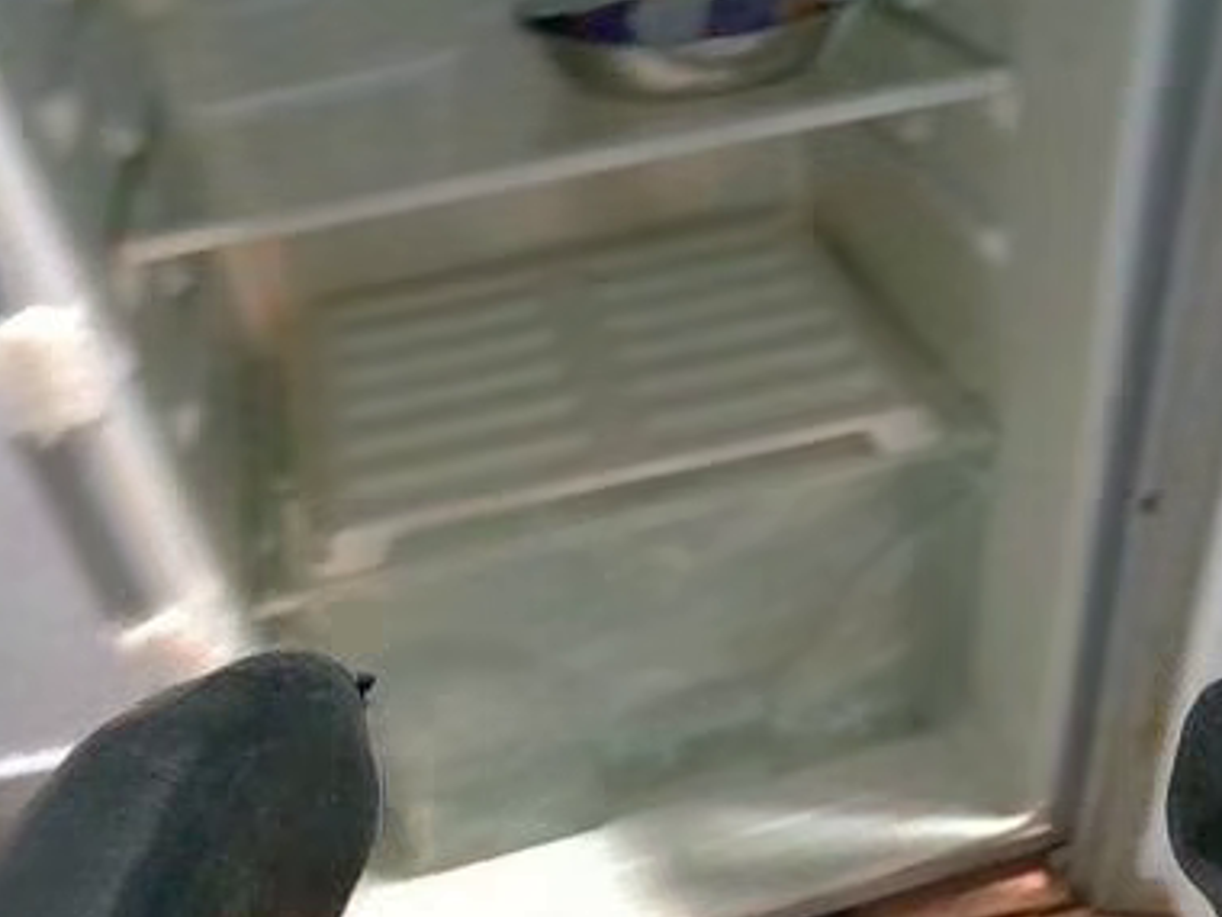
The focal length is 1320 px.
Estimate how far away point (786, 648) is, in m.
0.733
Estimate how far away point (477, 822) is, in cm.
74.9
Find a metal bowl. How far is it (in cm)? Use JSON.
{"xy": [693, 17], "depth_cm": 54.2}
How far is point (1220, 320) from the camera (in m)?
0.491
